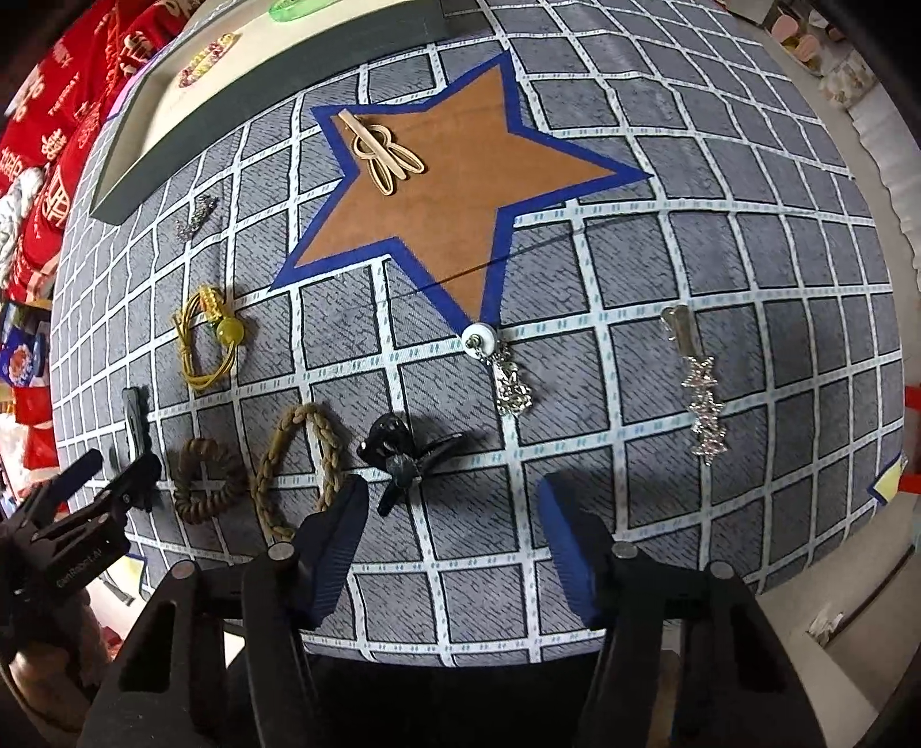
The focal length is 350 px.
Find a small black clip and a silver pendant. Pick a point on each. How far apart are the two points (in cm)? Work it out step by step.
Small black clip: pixel (388, 447), depth ≈ 12.2 cm
Silver pendant: pixel (705, 406), depth ≈ 11.2 cm
Difference in the image plane ≈ 12.2 cm
Depth difference = 12.2 - 11.2 = 1.0 cm
Straight-line distance = sqrt(difference in the image plane^2 + depth difference^2) = sqrt(12.2^2 + 1.0^2) = 12.2 cm
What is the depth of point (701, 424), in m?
0.113
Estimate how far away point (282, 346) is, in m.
0.139
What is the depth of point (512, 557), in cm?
12.8
